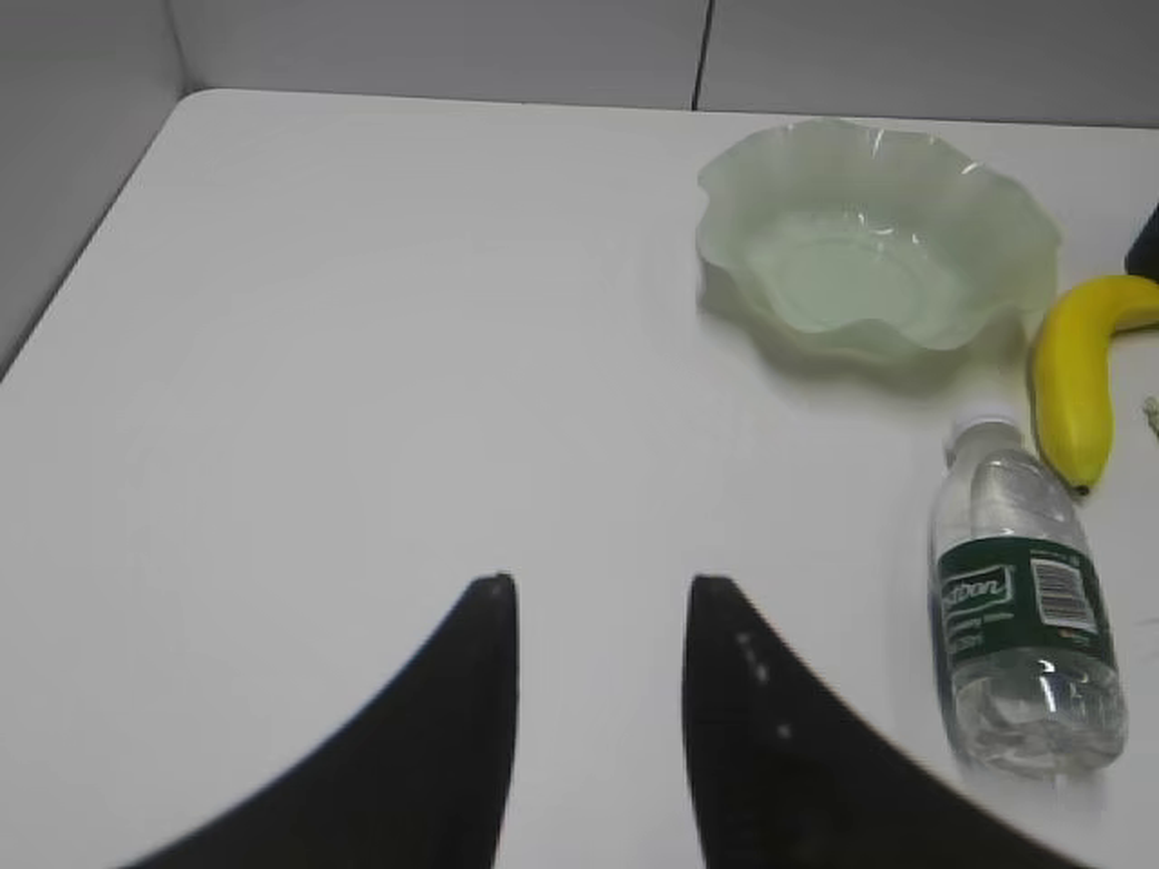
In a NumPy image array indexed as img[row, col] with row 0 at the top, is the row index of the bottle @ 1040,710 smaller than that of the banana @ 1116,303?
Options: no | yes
no
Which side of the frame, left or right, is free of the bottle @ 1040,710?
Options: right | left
left
